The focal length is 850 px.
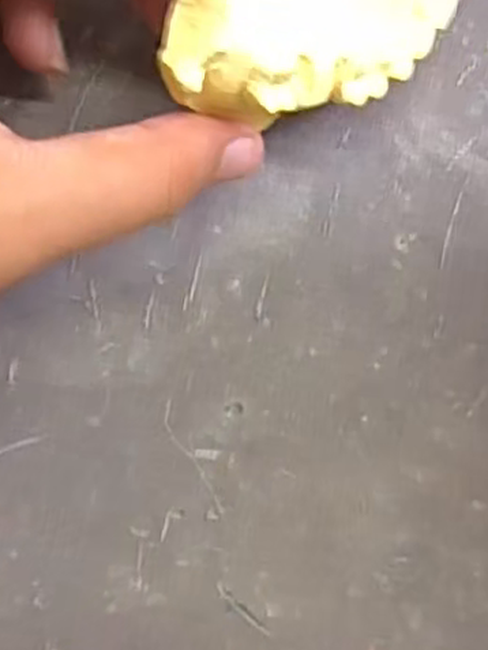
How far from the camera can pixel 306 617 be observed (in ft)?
0.615

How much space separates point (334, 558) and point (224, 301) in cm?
6.1

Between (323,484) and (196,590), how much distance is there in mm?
34

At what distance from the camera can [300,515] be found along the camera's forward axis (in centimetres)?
18.5

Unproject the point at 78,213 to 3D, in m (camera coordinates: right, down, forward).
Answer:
(-0.024, -0.017, 0.126)

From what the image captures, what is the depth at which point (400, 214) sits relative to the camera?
0.182 metres

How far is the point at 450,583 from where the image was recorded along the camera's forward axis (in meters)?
0.191

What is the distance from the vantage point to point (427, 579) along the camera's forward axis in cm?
19.0

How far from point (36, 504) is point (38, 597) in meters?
0.019

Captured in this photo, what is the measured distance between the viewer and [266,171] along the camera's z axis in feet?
0.581

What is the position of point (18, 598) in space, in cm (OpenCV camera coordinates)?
(-4.5, 5.5, 17.9)

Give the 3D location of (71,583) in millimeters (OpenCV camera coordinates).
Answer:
(-35, 52, 180)

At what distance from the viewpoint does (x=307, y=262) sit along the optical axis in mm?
180

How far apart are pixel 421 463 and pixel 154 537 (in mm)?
59

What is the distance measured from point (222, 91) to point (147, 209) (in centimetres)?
2.4

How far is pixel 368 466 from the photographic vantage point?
18.6 cm

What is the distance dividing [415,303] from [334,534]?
2.08 inches

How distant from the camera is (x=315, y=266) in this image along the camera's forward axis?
0.592ft

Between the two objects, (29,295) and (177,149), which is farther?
(29,295)
